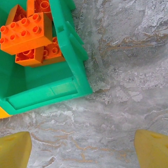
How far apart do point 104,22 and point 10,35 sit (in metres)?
0.126

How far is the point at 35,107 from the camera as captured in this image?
183 mm

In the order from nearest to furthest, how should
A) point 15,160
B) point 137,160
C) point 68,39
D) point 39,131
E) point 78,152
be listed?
point 15,160 < point 68,39 < point 137,160 < point 78,152 < point 39,131

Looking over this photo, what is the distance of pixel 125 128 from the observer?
170 mm

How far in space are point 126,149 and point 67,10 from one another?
19.5 centimetres

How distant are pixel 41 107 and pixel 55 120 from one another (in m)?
0.030

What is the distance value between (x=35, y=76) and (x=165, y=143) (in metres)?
0.197

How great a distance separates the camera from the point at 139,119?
0.548 ft

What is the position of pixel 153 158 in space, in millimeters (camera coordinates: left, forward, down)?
(-35, 72, 38)

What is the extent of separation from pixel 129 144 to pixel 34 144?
135 mm

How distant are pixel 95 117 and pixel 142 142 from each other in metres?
0.103

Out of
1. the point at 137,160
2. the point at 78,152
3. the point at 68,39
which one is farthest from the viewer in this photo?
the point at 78,152

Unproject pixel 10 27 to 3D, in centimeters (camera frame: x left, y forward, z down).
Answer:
(8.8, 16.7, -6.8)

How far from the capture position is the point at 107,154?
6.78 inches

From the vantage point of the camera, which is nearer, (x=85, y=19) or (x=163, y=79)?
(x=163, y=79)

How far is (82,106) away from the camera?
19.4 centimetres

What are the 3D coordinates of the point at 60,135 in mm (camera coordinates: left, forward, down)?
(33, 197, 71)

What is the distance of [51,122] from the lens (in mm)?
205

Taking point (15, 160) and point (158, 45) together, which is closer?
point (15, 160)

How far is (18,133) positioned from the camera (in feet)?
0.279

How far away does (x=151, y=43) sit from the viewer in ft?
0.579

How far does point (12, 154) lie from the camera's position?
0.231 ft

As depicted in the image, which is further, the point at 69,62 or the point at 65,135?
the point at 65,135
